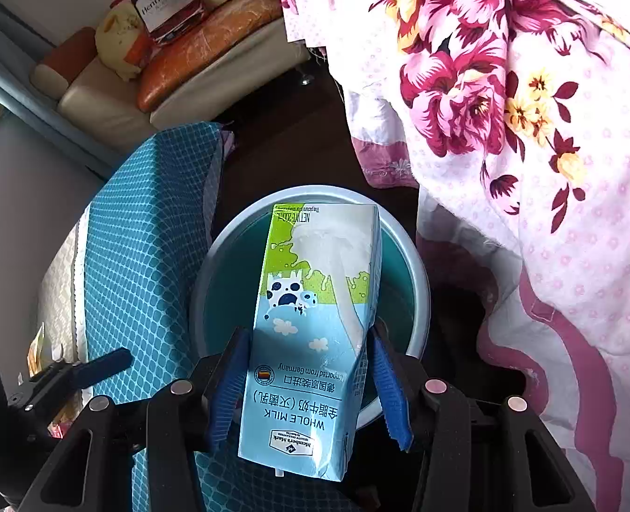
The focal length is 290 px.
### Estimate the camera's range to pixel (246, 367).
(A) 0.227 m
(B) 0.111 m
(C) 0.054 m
(B)

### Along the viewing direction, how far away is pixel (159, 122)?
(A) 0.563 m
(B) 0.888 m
(B)

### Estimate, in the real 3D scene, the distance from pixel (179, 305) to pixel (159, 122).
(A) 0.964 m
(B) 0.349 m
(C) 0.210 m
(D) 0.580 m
(A)

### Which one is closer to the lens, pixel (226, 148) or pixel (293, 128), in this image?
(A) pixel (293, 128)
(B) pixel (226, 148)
(B)

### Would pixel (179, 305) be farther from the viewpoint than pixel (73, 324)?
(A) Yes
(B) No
(B)

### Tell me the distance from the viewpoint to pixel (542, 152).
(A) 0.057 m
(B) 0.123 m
(B)

